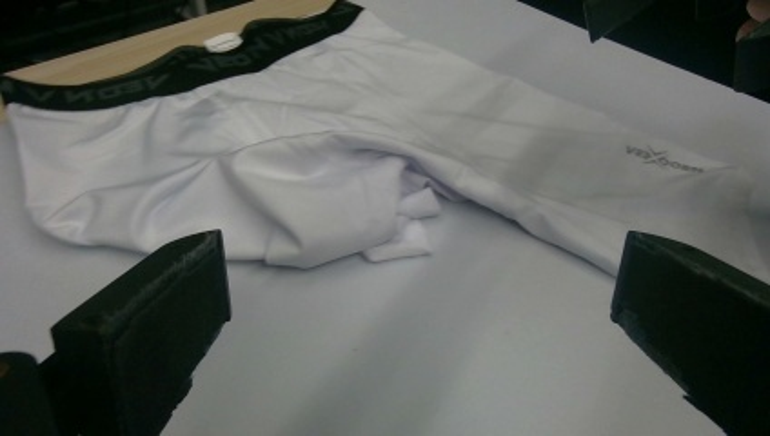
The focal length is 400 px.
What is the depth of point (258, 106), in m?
0.299
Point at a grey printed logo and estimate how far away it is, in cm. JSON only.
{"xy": [651, 157], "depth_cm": 34.5}
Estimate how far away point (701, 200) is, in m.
0.316
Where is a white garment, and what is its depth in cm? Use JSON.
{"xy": [284, 155], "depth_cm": 23.2}
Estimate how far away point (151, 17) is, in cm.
165.0
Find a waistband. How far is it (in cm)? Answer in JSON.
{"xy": [191, 68], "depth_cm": 32.0}
